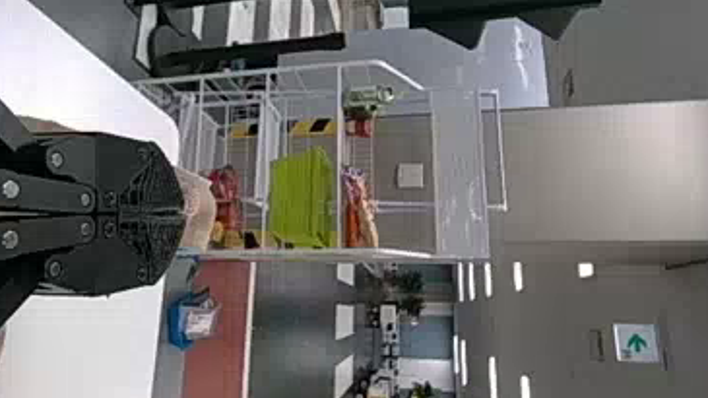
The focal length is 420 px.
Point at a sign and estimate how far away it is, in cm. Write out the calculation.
Location: (637, 348)
Edges: (637, 325), (637, 362)
Span in pixels = 362 - 325 = 37 px
Actual span ≈ 22.3 cm
Depth = focal length · actual span / span in pixels = 420 · 22.3 / 37 = 253.1 cm
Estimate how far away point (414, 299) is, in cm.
1353.3
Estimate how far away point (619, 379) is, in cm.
315.5
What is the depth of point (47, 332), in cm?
42.9
